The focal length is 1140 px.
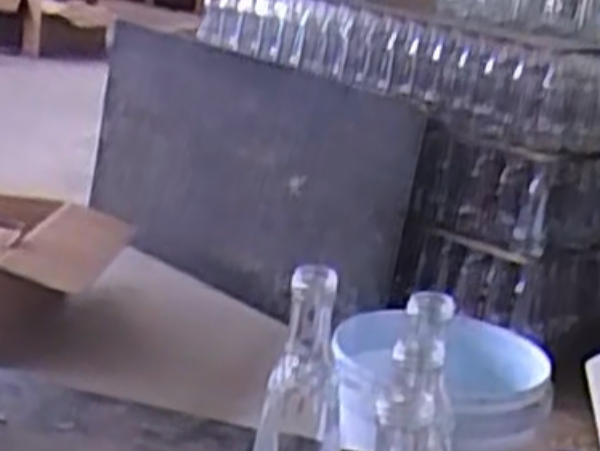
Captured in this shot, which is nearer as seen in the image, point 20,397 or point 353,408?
point 20,397

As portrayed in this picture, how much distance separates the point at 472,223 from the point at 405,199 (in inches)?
7.74

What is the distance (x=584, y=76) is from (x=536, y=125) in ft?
0.636

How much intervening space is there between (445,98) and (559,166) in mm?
367

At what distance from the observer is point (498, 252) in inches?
105.74

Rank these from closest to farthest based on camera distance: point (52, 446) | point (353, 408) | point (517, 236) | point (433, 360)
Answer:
point (433, 360)
point (52, 446)
point (353, 408)
point (517, 236)

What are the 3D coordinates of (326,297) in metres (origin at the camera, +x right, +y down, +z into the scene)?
(0.016, 0.044, 0.700)

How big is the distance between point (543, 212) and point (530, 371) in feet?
2.835

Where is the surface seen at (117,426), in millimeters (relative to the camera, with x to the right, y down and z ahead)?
(-153, 169, 970)

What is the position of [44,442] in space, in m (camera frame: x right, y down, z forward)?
(-0.203, 0.173, 0.923)

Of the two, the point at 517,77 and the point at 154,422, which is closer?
the point at 154,422

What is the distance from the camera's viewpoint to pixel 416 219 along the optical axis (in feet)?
9.380

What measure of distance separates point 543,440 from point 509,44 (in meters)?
1.038

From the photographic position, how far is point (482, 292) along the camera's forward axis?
270.6 cm

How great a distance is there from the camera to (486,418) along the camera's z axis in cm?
162.1

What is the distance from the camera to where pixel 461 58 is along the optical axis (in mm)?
2794

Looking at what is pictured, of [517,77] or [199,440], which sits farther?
[517,77]

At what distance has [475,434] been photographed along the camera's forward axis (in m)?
1.617

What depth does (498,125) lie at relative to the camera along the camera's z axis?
108.97 inches

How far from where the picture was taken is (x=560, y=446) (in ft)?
7.785

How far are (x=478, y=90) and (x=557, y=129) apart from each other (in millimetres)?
215

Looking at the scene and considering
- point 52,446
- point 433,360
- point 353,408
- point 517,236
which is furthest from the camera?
point 517,236

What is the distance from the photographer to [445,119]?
2.834 meters
